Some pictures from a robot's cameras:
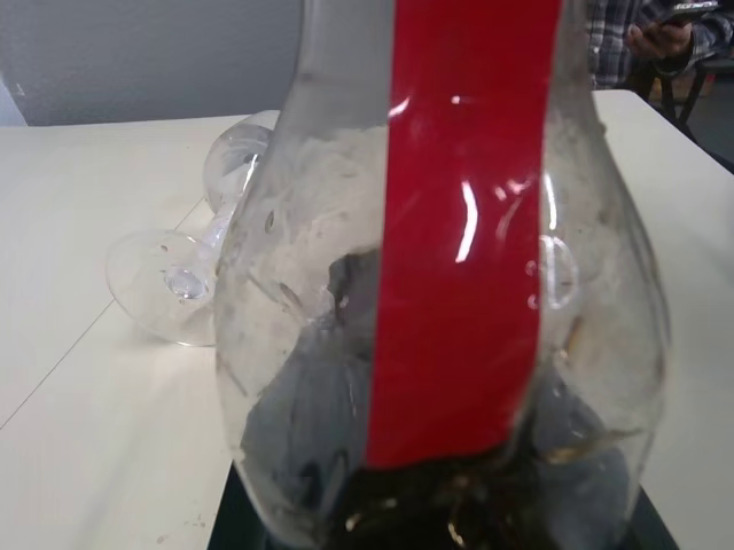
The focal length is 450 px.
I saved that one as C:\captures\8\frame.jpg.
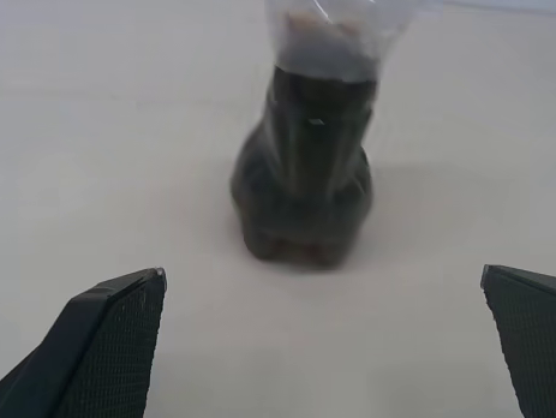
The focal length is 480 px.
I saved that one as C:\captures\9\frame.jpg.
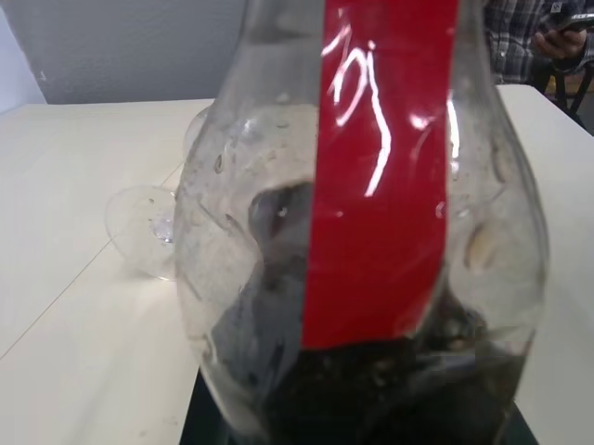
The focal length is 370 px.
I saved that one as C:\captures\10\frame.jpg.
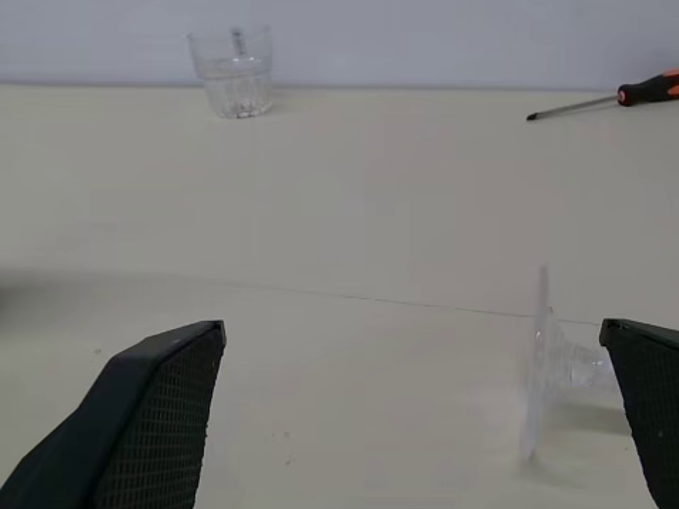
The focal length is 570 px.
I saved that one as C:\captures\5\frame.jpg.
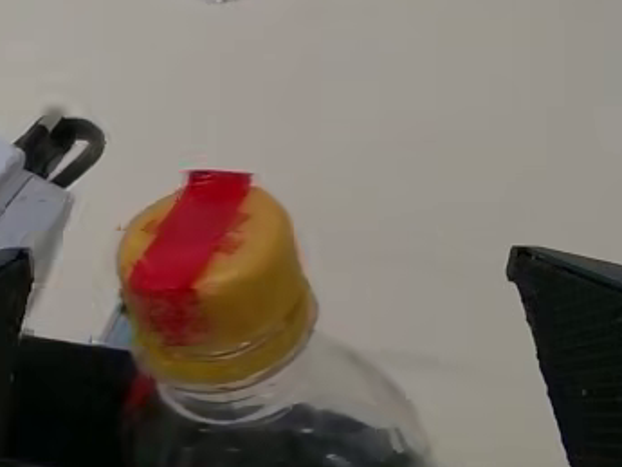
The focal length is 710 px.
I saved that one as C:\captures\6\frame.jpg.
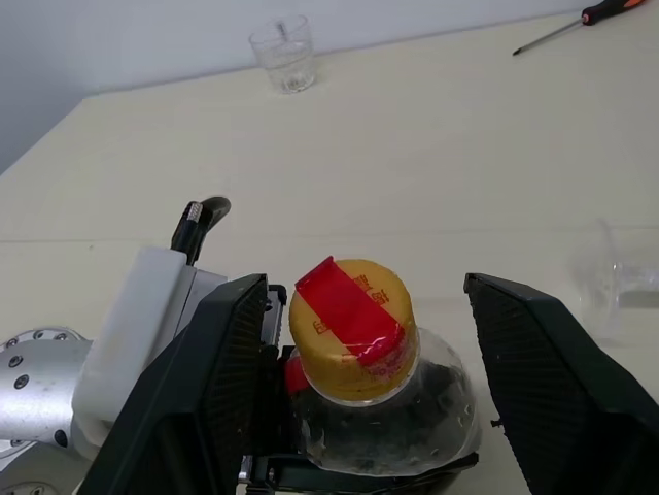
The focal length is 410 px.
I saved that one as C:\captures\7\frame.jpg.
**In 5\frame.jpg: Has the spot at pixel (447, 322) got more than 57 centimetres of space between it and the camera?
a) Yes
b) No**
b

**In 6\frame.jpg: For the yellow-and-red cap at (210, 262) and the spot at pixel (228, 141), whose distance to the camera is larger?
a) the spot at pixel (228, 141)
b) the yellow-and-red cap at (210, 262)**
a

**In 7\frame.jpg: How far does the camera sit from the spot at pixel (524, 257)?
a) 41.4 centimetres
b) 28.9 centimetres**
b

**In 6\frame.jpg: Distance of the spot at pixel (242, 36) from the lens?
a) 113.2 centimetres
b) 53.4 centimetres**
b

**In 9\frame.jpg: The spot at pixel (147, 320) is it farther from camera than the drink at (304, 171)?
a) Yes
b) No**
b

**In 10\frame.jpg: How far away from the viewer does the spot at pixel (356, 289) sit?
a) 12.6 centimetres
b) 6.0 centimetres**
b

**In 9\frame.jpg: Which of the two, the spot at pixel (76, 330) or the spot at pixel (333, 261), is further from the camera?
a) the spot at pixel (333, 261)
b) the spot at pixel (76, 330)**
a

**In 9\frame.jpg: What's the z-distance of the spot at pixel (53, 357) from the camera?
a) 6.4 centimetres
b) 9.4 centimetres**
a

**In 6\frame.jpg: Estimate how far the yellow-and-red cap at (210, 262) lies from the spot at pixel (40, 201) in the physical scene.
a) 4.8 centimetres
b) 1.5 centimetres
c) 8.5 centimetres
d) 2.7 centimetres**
a

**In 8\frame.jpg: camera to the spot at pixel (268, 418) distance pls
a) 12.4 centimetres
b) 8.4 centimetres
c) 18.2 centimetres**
b

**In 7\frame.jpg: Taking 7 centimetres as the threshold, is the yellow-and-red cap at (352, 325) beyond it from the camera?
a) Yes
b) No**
a

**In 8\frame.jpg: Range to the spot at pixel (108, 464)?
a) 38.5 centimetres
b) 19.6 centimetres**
b

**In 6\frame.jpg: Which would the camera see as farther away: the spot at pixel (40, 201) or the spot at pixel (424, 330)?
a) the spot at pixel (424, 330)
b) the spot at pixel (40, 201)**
a

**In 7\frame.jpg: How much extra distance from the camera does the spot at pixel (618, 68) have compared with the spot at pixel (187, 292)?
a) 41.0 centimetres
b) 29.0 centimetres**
b

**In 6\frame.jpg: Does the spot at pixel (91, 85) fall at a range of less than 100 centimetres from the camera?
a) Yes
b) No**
a

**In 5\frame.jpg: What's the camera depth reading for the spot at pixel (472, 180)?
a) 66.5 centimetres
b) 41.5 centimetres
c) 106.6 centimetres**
b

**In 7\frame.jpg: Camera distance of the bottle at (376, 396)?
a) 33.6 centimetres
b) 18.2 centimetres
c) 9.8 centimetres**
c

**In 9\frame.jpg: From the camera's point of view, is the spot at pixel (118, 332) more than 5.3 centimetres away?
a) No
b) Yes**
b

